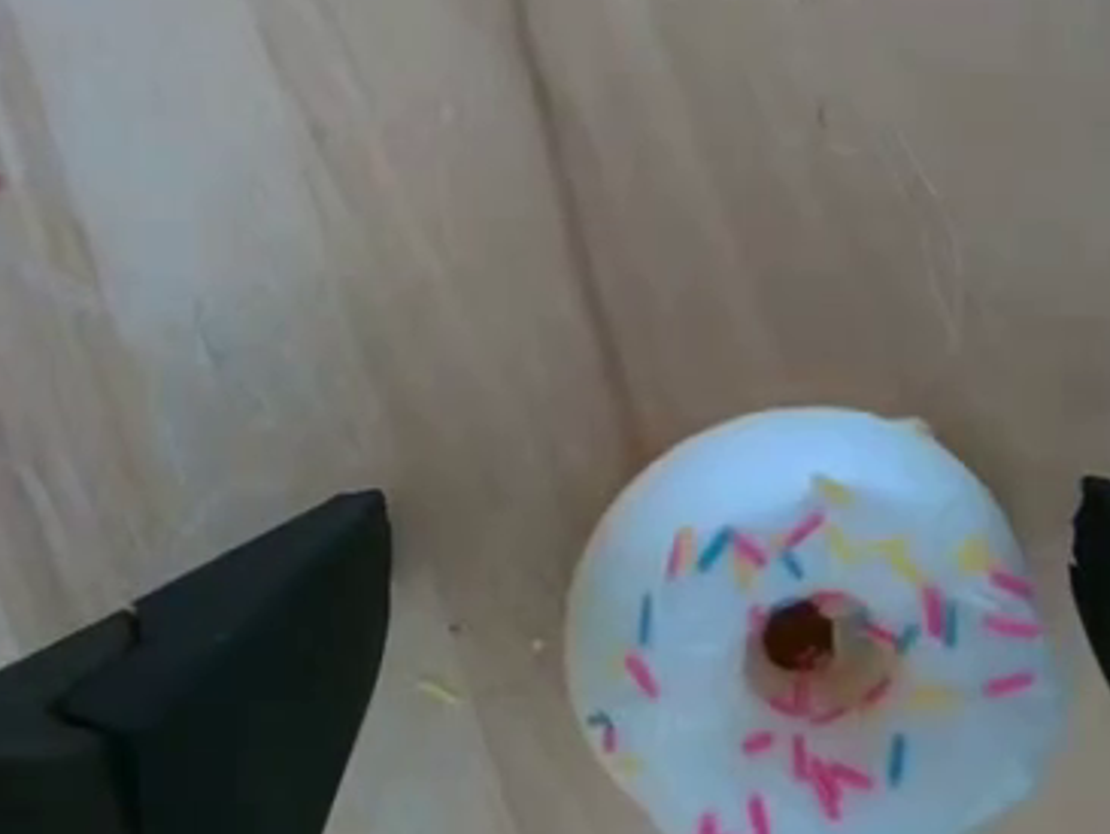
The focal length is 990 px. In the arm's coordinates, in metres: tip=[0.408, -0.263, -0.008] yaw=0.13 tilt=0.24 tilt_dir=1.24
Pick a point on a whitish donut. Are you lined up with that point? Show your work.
Whitish donut: at (817, 641)
Where the gripper would land: (723, 508)
Gap right in the image ~ 0.006 m
Gap up in the image ~ -0.009 m
Image right, in the arm's axes = (cos(yaw), sin(yaw)) = (cos(0.13), sin(0.13)) = (0.992, 0.130)
Image up, in the arm's axes = (-sin(yaw), cos(yaw)) = (-0.130, 0.992)
Move = gap right * image right + gap up * image up = 0.006 * (0.992, 0.130) + (-0.009) * (-0.130, 0.992) = (0.007, -0.008) m
Target = tip + move = (0.408, -0.263) + (0.007, -0.008) = (0.415, -0.271) m
Distance to move = sqrt(0.007**2 + (-0.008)**2) = 0.011 m
Lined up (within 0.02 m)? 0.011 < 0.02, so yes
